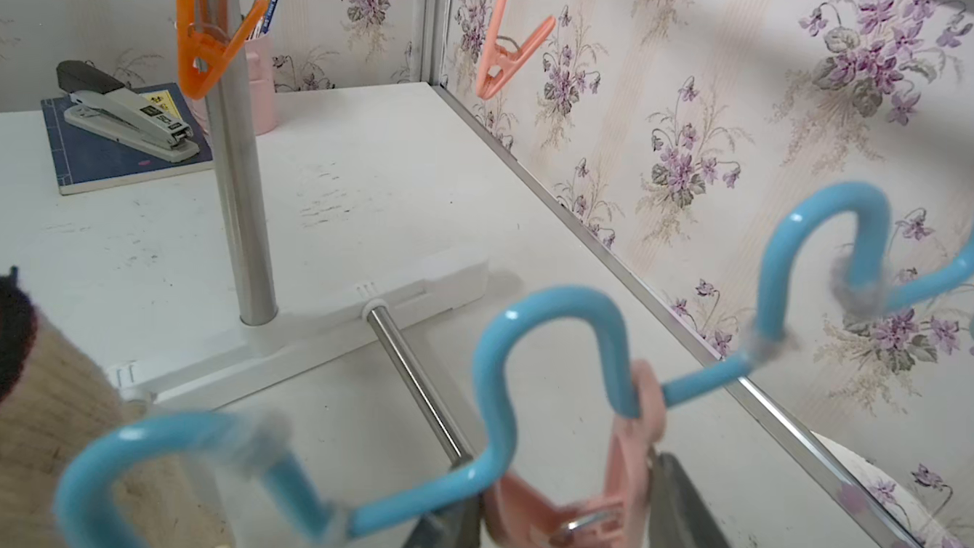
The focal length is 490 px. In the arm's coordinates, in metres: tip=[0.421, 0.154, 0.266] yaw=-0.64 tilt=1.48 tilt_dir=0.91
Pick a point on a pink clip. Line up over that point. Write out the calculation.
Pink clip: pixel (580, 522)
Going straight down, the gripper lands at: (544, 518)
Gap right in the image ≈ 0.009 m
Gap up in the image ≈ 0.000 m
Image right, in the arm's axes = (cos(yaw), sin(yaw)) = (cos(-0.64), sin(-0.64)) = (0.802, -0.597)
Image up, in the arm's axes = (-sin(yaw), cos(yaw)) = (0.597, 0.802)
Move = gap right * image right + gap up * image up = 0.009 * (0.802, -0.597) + 0.000 * (0.597, 0.802) = (0.007, -0.005) m
New position = tip + move = (0.421, 0.154) + (0.007, -0.005) = (0.428, 0.149) m
Length of the move = sqrt(0.007^2 + (-0.005)^2) = 0.009 m
Lined up before moving (within 0.02 m)? 0.009 < 0.02, so yes
